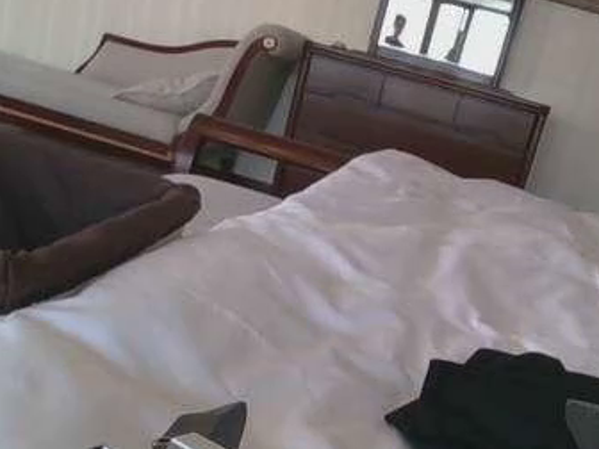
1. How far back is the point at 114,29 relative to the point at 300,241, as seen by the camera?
10.5 ft
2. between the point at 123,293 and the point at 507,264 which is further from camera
The point at 507,264
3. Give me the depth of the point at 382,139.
10.5 ft
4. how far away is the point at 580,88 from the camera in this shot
11.2 ft
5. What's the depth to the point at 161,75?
12.1 ft
